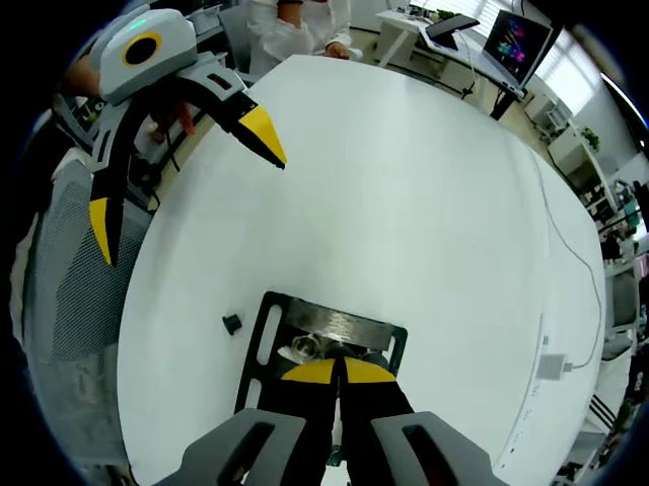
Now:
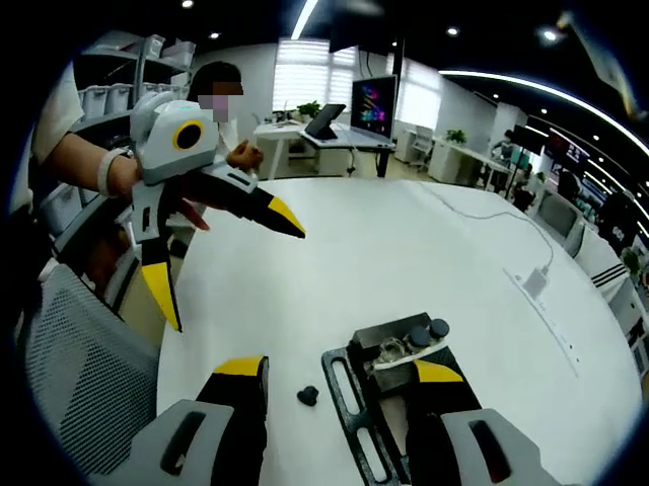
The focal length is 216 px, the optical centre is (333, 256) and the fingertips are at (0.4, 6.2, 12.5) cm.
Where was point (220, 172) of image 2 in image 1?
[200, 73]
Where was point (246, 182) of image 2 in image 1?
[227, 85]
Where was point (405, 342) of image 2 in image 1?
[318, 344]
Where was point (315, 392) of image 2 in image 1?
[238, 325]
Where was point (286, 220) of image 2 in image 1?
[261, 142]
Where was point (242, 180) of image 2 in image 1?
[224, 83]
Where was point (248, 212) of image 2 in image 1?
[223, 122]
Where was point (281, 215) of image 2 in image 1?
[255, 134]
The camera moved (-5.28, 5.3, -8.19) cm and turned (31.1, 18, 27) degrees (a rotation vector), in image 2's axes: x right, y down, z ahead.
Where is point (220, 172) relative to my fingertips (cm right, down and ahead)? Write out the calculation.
In image 1: (200, 73)
Lens distortion: too large to triangulate
Depth ≈ 18.2 cm
Right of the camera ≈ -11.3 cm
Down from the camera ≈ -8.4 cm
Offset = (right, down, depth) − fingertips = (-11.3, -8.4, 18.2) − (0.4, 6.2, 12.5) = (-11.7, -14.6, 5.7) cm
If I closed now, would that point be between the fingertips? no
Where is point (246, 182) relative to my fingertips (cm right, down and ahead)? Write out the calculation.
In image 1: (227, 85)
Lens distortion: too large to triangulate
Depth ≈ 19.6 cm
Right of the camera ≈ -8.7 cm
Down from the camera ≈ -7.5 cm
Offset = (right, down, depth) − fingertips = (-8.7, -7.5, 19.6) − (0.4, 6.2, 12.5) = (-9.1, -13.7, 7.1) cm
If I closed now, would that point be between the fingertips? no
